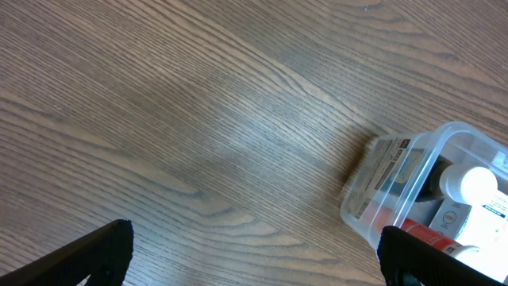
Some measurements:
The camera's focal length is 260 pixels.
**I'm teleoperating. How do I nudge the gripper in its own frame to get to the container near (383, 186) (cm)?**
right: 11.7 / down: 6.4 / forward: 12.0

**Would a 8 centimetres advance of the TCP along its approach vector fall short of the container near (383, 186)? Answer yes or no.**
yes

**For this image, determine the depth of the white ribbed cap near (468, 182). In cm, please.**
18.6

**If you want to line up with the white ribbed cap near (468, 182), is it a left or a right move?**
right

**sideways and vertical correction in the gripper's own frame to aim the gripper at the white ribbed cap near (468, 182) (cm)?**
right: 15.7 / down: 3.5

